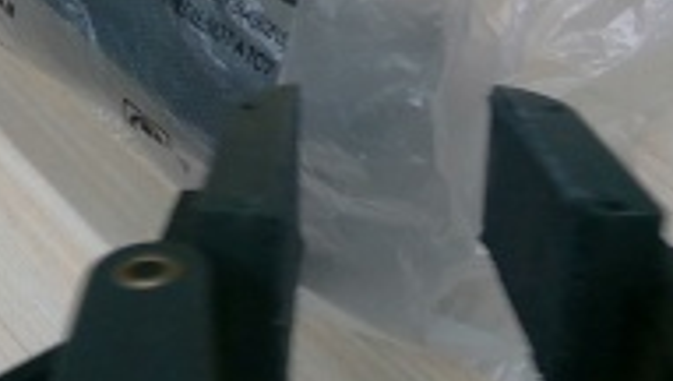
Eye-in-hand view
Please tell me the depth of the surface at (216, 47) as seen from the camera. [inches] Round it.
In this image, the depth of the surface at (216, 47) is roughly 6 in.
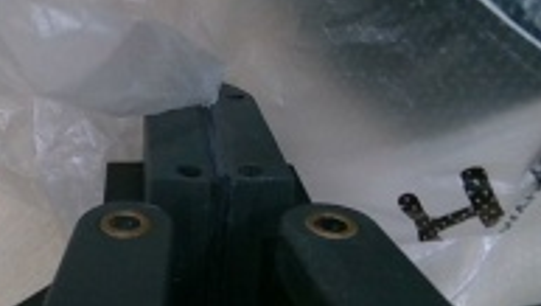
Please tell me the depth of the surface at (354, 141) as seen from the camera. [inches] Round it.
In this image, the depth of the surface at (354, 141) is roughly 5 in.
